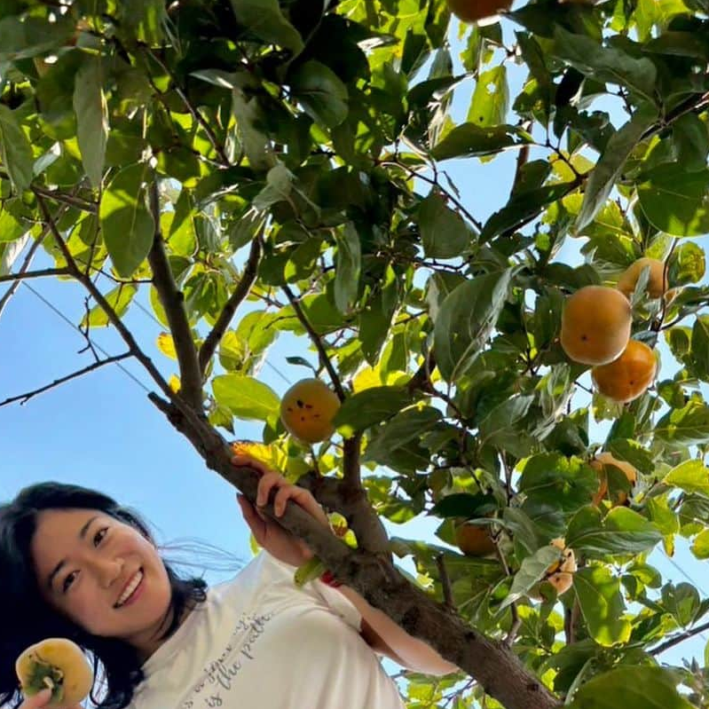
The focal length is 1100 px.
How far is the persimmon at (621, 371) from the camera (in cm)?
145.1
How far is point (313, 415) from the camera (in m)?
1.580
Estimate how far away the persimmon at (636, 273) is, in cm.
150.8
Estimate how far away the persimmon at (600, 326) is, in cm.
129.4
